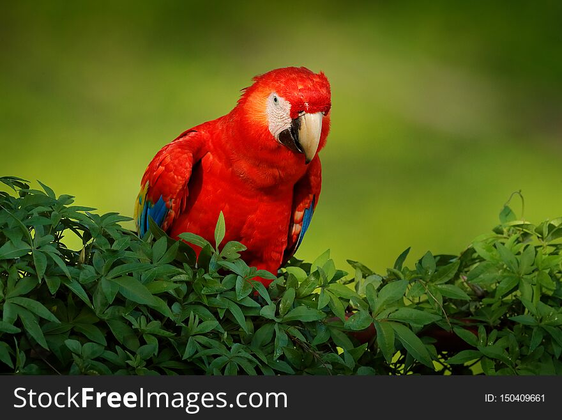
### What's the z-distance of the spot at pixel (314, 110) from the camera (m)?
1.403

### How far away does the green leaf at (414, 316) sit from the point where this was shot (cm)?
121.9

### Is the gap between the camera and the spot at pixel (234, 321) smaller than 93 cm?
no

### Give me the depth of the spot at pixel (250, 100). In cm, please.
146.2

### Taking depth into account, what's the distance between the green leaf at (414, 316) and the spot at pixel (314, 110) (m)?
0.376

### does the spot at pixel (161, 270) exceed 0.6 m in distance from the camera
yes

